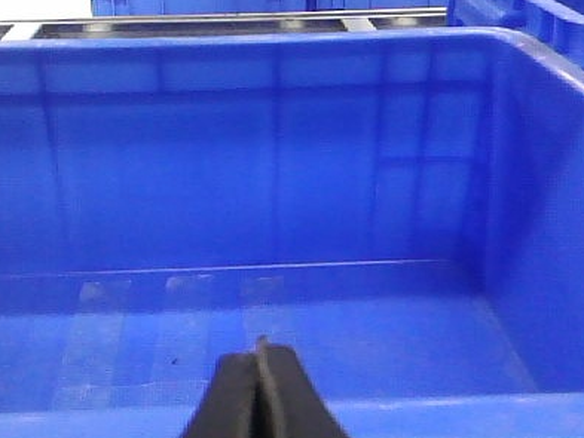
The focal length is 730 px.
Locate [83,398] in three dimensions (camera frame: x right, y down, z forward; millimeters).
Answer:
(-108, 93, 374)

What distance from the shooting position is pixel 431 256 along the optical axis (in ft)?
1.58

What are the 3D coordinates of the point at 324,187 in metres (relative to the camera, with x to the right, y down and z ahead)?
(0.020, -0.020, 0.455)

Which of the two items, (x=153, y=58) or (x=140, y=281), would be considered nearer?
(x=153, y=58)

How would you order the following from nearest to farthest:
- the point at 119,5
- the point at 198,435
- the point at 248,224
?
1. the point at 198,435
2. the point at 248,224
3. the point at 119,5

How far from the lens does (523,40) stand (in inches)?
16.02

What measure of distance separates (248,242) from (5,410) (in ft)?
0.58

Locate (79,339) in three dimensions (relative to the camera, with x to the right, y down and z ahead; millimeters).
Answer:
(-123, 70, 416)

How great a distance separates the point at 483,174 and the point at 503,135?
3.1 centimetres

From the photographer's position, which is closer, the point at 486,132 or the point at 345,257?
the point at 486,132

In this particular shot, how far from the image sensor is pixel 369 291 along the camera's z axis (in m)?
0.46

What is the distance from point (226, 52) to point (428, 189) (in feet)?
0.50

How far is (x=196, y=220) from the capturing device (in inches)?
18.10

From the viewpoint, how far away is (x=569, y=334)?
1.149ft

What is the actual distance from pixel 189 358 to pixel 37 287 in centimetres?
12.6

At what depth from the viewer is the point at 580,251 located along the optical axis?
1.117 feet

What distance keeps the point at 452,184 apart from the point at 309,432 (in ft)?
1.27

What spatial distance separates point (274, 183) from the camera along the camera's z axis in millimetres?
451

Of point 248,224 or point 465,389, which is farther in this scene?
point 248,224

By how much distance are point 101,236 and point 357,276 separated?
166 millimetres

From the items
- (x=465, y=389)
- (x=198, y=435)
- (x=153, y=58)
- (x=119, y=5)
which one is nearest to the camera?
(x=198, y=435)

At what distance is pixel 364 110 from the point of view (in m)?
0.43

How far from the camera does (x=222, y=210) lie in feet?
1.50
